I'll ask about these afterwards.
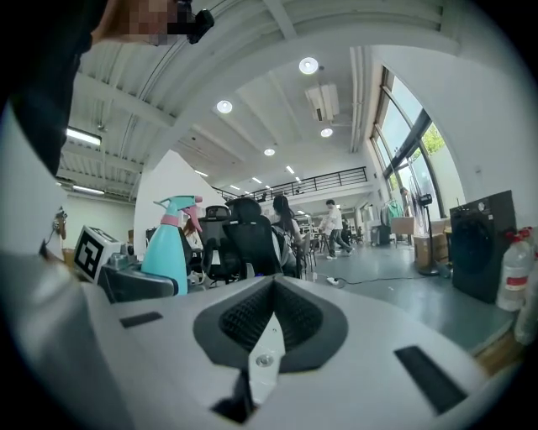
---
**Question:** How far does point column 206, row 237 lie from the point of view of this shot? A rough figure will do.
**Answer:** About 1.4 m.

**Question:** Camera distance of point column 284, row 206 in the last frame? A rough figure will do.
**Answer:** About 1.3 m.

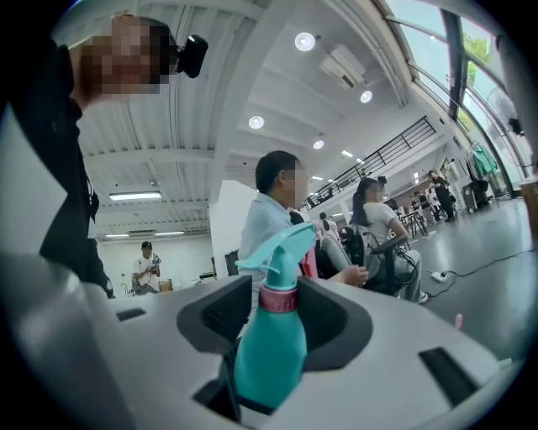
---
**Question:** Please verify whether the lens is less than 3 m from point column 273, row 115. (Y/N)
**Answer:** N.

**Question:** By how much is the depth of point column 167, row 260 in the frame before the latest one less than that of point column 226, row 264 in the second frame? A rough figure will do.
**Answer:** 2.6 m.

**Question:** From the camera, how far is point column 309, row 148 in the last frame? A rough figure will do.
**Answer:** About 6.0 m.

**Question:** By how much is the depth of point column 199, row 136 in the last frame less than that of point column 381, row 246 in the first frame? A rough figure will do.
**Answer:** 2.1 m.

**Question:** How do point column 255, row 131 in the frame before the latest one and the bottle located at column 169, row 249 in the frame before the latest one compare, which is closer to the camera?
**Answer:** The bottle located at column 169, row 249 in the frame before the latest one.

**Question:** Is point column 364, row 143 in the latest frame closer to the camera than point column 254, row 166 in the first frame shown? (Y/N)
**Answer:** Y.

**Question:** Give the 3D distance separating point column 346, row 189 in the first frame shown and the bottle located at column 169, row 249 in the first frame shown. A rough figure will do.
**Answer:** About 6.3 m.

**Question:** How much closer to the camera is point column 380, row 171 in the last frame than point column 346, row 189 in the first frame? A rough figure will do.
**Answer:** 1.2 m.

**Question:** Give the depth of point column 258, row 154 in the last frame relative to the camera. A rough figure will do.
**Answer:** About 5.8 m.

